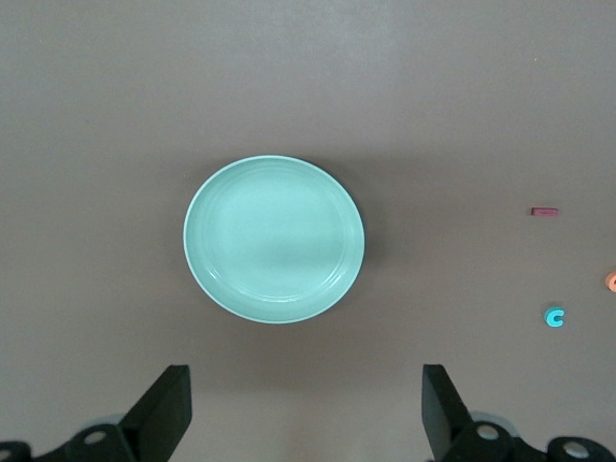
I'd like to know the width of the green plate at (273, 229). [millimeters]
roughly 196 millimeters
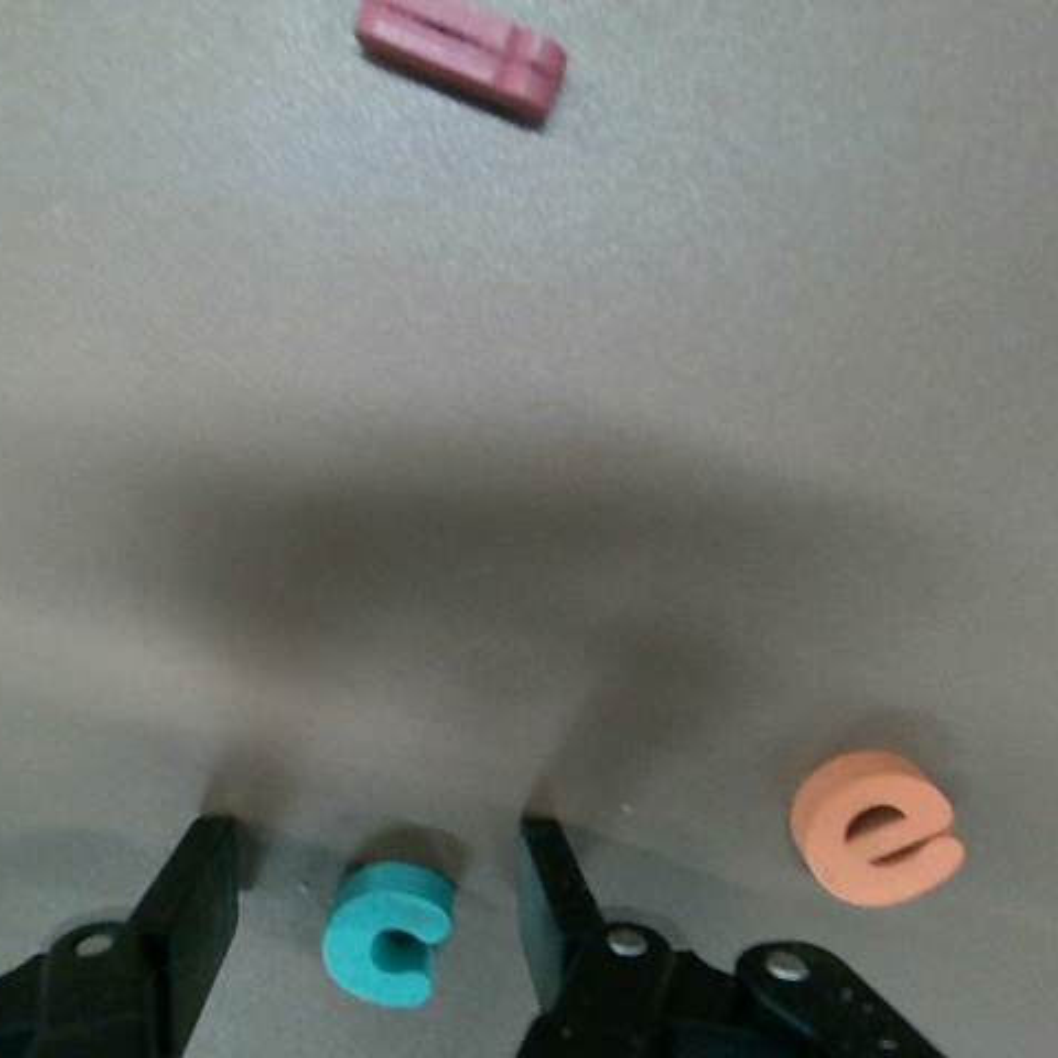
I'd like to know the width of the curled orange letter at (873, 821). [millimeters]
roughly 24 millimeters
